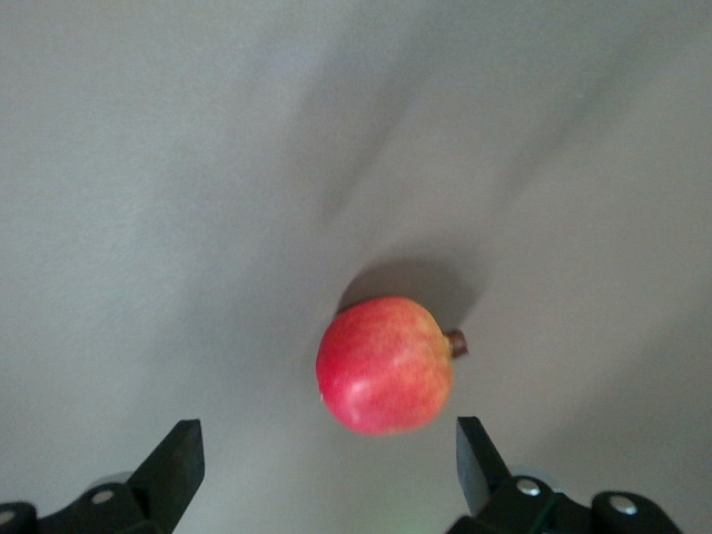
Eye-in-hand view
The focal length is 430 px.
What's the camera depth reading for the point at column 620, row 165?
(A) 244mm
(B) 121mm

(A) 244mm

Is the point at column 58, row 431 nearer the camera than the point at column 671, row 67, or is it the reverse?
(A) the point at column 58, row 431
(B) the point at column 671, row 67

(B) the point at column 671, row 67

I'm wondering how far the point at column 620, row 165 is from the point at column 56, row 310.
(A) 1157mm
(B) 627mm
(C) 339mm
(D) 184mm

(C) 339mm

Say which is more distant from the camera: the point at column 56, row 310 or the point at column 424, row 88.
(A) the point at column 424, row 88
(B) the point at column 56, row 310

(B) the point at column 56, row 310

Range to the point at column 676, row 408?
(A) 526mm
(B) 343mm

(B) 343mm

